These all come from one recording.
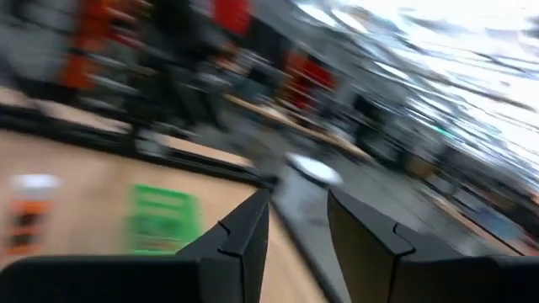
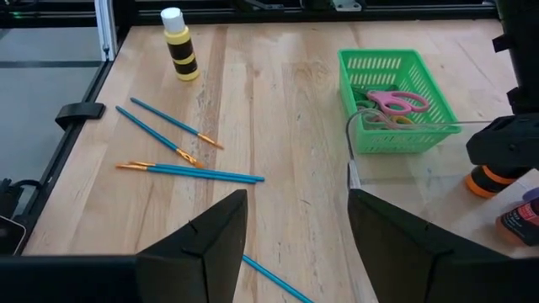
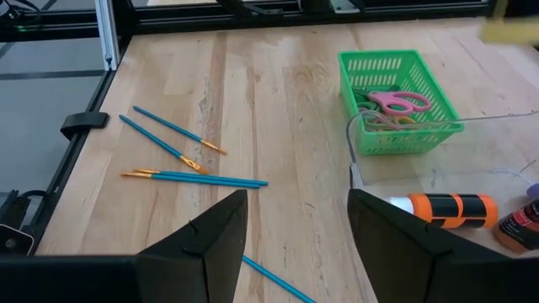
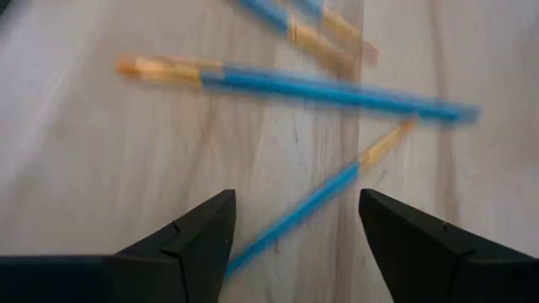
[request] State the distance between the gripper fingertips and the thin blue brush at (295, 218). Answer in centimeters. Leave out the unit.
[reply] 1.1
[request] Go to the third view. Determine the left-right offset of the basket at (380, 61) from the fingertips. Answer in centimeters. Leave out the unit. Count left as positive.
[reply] -14.5
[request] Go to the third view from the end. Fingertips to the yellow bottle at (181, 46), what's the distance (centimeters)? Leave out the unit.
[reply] 34.5
